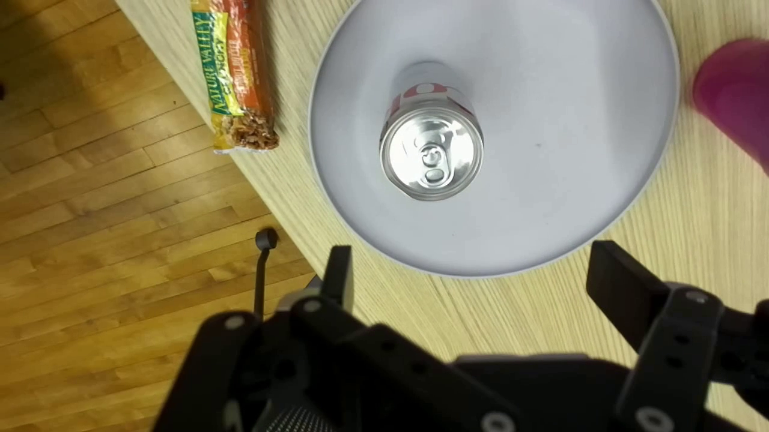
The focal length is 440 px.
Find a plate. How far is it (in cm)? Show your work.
Position in the image: (571, 155)
Edges: (309, 139), (667, 139)
Apparent span = 667 − 309 = 358 px
Actual span ≈ 26.3 cm
Distance = focal length × actual span / apparent span = 440 × 26.3 / 358 = 32.3 cm
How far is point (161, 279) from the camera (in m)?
1.44
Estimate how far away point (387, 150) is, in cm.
23.1
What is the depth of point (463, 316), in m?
0.43
